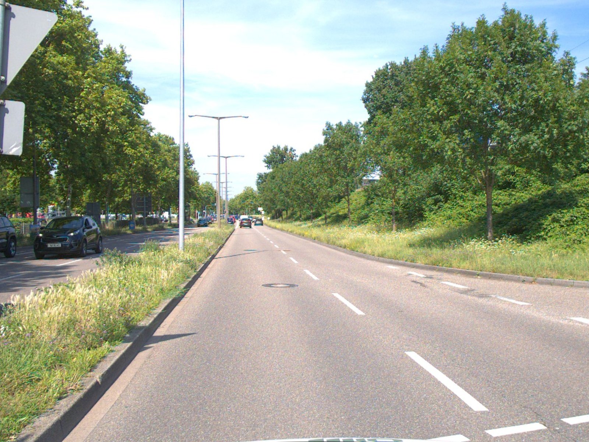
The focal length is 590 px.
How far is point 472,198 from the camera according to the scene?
33197mm

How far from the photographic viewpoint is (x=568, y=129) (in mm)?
20134

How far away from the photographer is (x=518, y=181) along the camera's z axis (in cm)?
3219

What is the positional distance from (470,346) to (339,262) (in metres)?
13.6

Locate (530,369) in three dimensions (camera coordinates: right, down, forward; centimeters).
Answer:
(231, 140, 574)

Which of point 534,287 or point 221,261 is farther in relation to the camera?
point 221,261

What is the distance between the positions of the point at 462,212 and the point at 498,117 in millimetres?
8420

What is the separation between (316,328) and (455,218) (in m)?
24.7

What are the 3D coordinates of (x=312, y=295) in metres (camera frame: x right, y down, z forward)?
(0.35, 1.39, 11.71)

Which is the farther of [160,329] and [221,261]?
[221,261]

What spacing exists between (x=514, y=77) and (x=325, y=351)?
50.7ft

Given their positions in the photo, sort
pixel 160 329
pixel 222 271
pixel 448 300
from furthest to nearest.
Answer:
1. pixel 222 271
2. pixel 448 300
3. pixel 160 329

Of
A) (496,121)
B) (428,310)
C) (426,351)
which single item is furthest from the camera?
(496,121)

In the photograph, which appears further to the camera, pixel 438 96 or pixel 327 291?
pixel 438 96

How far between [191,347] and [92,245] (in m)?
20.6

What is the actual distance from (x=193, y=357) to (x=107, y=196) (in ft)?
202

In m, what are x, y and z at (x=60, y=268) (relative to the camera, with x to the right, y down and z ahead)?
(-7.02, 1.36, 18.22)

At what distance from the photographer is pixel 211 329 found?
7.95 metres

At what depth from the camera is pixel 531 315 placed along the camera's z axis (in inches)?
360

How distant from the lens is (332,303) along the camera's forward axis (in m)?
10.5

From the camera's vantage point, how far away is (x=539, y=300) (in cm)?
1089

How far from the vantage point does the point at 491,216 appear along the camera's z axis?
27.8 metres

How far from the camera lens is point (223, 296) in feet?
37.3
